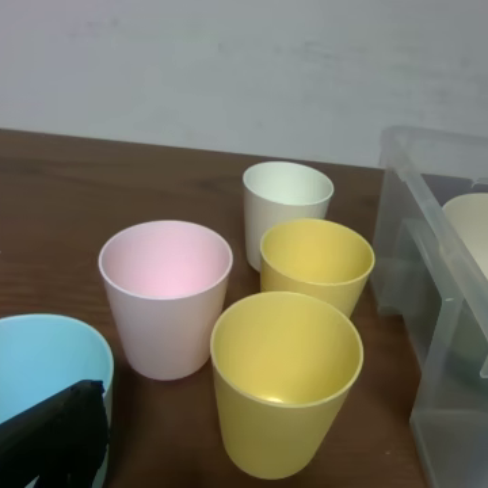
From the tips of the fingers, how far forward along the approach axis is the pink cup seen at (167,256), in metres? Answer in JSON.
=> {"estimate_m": 0.190}
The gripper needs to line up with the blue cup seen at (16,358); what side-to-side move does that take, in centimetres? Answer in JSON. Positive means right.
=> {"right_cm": -13.9}
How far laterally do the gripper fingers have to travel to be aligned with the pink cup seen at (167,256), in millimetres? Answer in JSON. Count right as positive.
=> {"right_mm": -94}
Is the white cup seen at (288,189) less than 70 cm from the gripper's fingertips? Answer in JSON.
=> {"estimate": true}
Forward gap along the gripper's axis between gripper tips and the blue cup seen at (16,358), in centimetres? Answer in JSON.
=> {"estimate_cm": 9.2}
